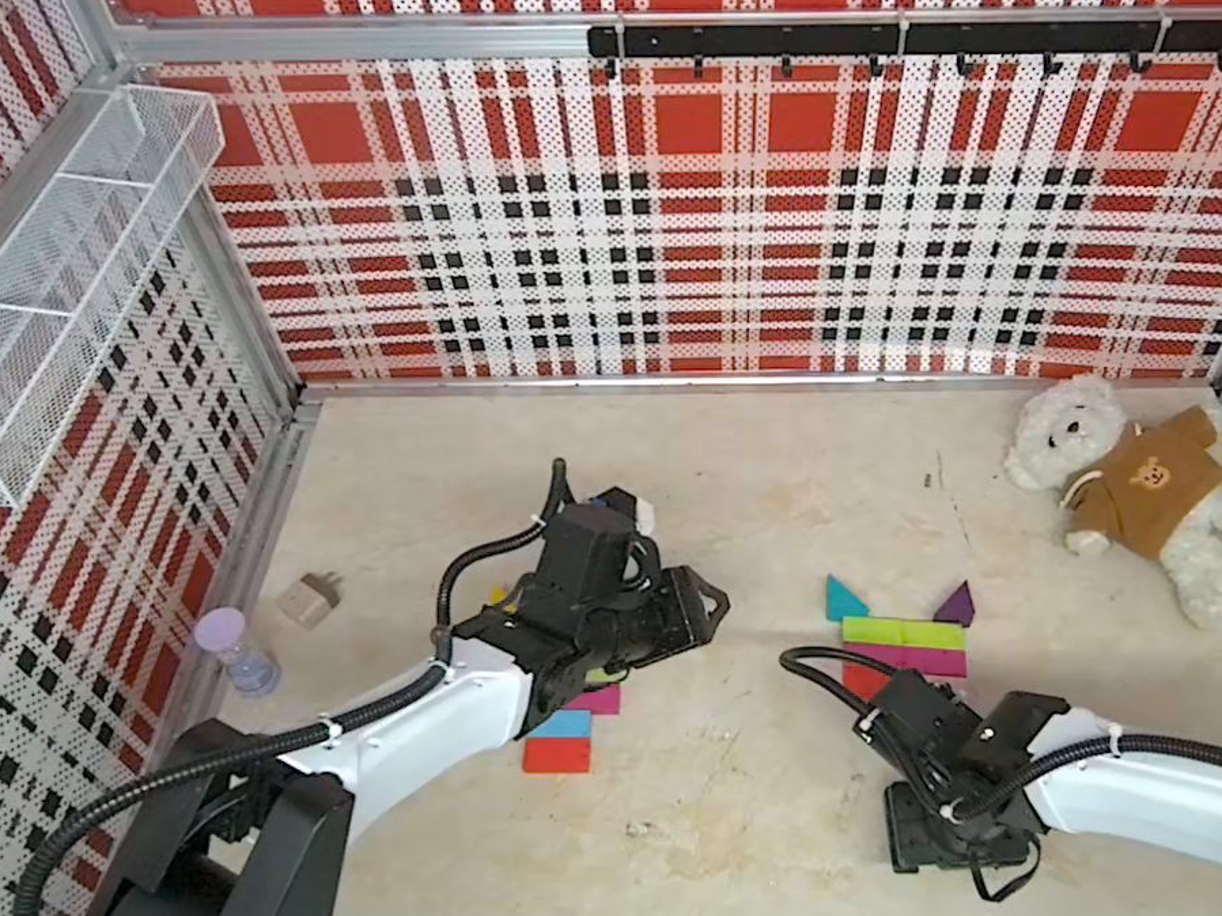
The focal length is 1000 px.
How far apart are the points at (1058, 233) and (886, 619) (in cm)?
48.6
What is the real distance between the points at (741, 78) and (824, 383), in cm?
45.4
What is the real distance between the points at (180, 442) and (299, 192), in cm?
29.5
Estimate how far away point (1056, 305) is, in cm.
121.4
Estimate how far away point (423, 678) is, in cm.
56.6
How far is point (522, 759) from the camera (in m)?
0.920
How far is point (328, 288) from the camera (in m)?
1.169
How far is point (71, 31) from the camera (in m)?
0.884
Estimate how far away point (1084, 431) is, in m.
1.056
